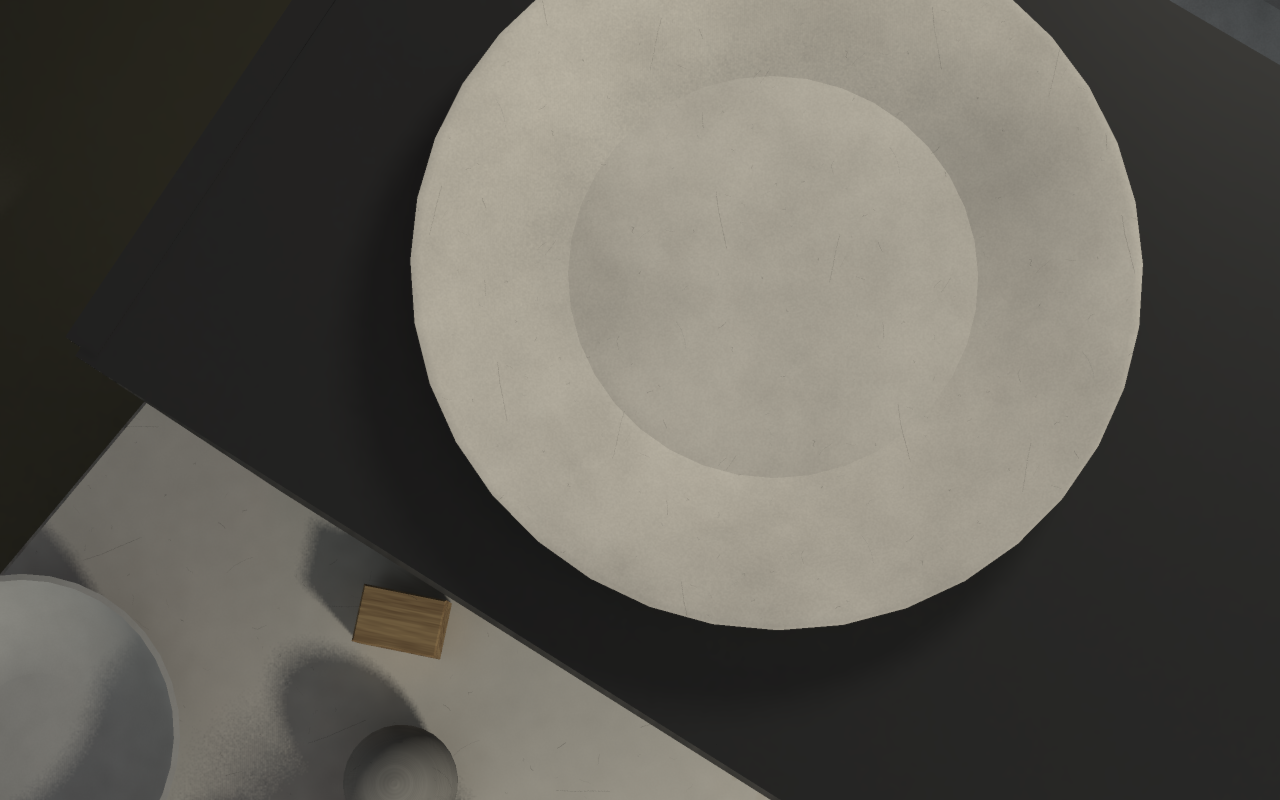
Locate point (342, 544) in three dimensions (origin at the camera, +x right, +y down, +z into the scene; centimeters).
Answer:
(-15.4, 7.5, 112.4)

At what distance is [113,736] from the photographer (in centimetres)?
110.5

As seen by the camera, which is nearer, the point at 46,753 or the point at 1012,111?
the point at 1012,111

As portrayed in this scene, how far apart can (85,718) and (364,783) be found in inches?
6.30

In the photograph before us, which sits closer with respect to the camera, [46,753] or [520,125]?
[520,125]

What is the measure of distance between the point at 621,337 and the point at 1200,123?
8.24 inches

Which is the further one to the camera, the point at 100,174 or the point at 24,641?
the point at 100,174

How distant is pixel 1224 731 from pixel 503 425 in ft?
0.83

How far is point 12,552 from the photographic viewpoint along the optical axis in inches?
67.13

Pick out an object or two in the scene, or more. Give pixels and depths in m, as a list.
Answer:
- block [401, 621]: 1.087 m
- ball [400, 767]: 1.052 m

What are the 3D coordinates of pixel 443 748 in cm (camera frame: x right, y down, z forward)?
(-9.7, 17.3, 107.4)

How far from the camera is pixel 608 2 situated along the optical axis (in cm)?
72.1

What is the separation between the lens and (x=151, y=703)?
109.3 cm

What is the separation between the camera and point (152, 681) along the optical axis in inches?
42.88

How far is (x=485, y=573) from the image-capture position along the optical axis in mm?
711

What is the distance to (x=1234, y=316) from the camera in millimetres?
723

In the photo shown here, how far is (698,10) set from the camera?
0.73 meters

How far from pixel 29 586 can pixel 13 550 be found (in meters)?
0.65
